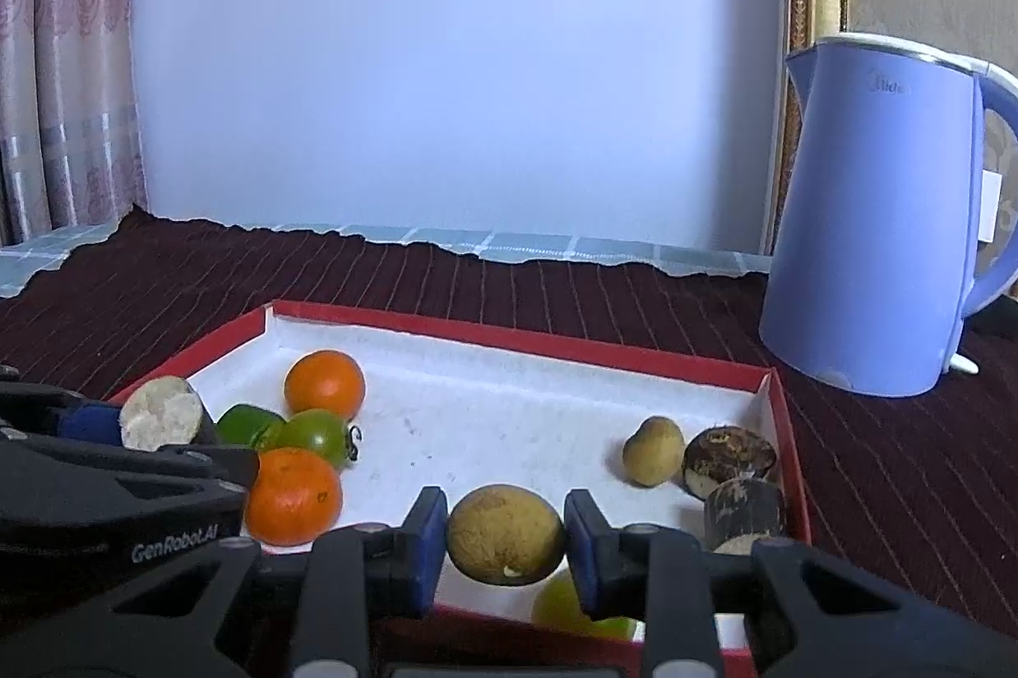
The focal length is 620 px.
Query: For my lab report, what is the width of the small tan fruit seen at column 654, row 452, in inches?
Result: 1.1 in.
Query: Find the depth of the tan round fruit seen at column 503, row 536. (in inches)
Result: 5.0 in.
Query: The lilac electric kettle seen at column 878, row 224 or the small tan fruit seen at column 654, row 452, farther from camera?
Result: The lilac electric kettle.
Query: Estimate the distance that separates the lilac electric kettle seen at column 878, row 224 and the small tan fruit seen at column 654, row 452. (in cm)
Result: 22.2 cm.
